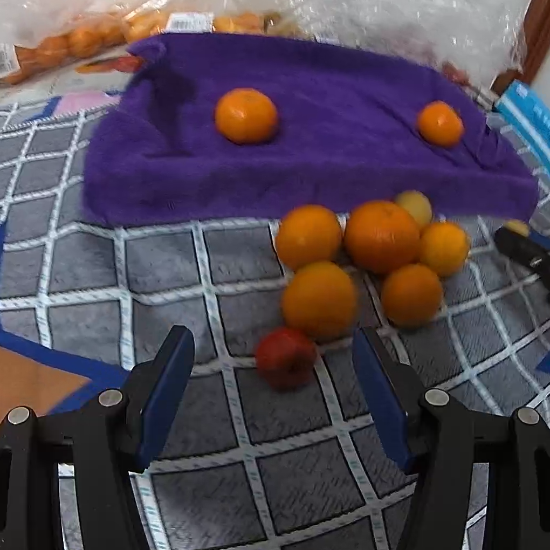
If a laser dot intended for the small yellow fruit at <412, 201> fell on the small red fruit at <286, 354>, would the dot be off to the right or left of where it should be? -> left
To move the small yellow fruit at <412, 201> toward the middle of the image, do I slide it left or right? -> left
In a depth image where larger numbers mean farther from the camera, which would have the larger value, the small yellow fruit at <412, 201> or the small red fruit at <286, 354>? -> the small yellow fruit
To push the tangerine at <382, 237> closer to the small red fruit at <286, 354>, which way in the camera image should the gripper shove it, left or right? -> left
